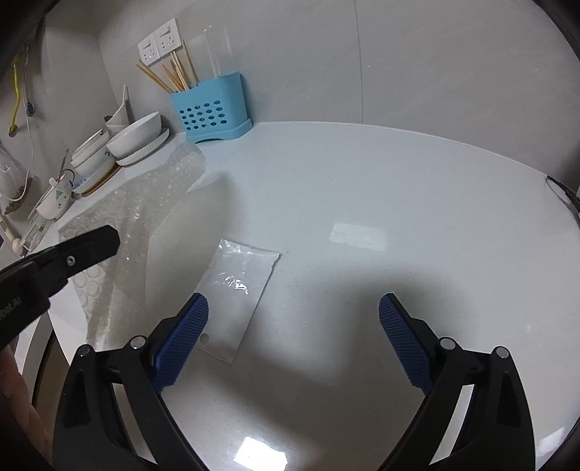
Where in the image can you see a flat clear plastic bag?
[237,290]

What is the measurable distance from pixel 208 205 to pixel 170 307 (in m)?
0.13

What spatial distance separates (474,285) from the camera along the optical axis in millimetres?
141

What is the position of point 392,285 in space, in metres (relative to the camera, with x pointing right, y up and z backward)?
(0.075, -0.038, -0.159)

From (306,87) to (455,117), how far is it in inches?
11.00

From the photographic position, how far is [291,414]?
107mm

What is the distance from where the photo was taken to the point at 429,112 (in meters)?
0.30

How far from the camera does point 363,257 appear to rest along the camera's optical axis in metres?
0.18

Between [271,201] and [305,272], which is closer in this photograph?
[305,272]

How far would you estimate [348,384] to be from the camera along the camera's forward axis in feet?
0.38

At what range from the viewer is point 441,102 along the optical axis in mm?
271

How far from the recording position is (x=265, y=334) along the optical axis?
0.15 meters

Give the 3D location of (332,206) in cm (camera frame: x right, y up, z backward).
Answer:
(3.8, 3.0, -22.8)

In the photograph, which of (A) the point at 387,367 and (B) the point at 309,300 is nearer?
(A) the point at 387,367

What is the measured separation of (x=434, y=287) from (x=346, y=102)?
0.35 m

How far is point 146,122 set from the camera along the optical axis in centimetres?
41.3

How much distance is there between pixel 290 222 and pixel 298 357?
0.13 metres

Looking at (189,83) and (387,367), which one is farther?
(189,83)
